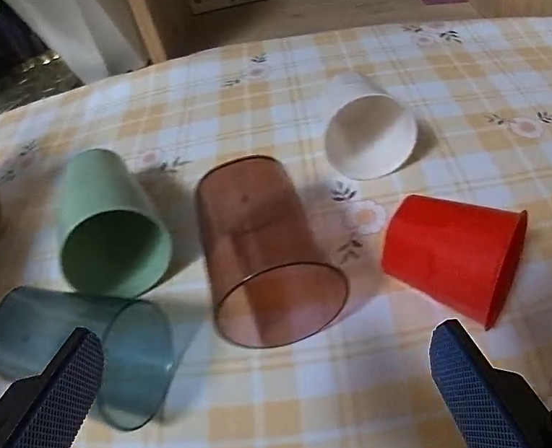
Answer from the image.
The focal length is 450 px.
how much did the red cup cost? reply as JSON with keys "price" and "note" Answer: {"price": null, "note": "can't tell the price from a photo"}
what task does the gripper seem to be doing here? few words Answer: picking up or sorting cups
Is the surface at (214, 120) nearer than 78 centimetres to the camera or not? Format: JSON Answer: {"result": true}
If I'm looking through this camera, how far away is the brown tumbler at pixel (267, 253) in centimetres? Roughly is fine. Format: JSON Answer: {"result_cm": 20}
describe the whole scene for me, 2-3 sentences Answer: Five cups are lying on their sides on a table with a checked, floral-patterned cloth: a green one, a see-through bluish one, a see-through brown one, a white one and a red one. Two dark textured gripper fingers come in from the lower left and lower right, and neither is holding anything. Something wooden is partly visible beyond the far edge of the table.
